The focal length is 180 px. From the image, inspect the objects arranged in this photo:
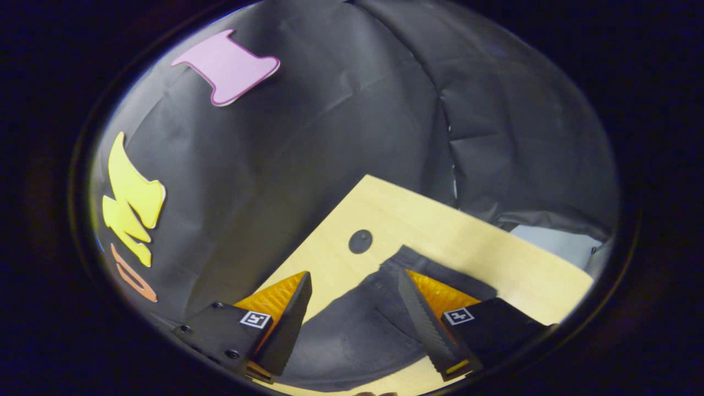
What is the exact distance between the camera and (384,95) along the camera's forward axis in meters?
0.42

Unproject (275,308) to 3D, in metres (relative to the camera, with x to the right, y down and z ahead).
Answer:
(-0.045, 0.071, 0.079)

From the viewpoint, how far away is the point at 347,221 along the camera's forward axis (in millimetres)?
407

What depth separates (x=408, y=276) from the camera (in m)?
0.12

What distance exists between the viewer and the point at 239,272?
41.0 centimetres

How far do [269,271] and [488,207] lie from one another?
3.430 feet

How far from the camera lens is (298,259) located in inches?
16.55

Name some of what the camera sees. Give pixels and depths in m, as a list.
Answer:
- black cloth (330, 137): 0.431 m
- table (494, 258): 0.164 m

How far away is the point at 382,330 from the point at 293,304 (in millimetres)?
188

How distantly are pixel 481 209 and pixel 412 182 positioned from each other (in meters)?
0.56

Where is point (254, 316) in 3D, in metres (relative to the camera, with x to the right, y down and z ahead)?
(-0.049, 0.065, 0.060)

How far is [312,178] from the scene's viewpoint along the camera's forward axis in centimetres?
45.0

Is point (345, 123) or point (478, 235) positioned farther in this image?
point (345, 123)

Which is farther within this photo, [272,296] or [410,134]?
[410,134]

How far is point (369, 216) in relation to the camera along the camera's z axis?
37.6 cm

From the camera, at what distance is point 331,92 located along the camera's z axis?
37.6cm

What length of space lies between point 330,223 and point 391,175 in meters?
0.26
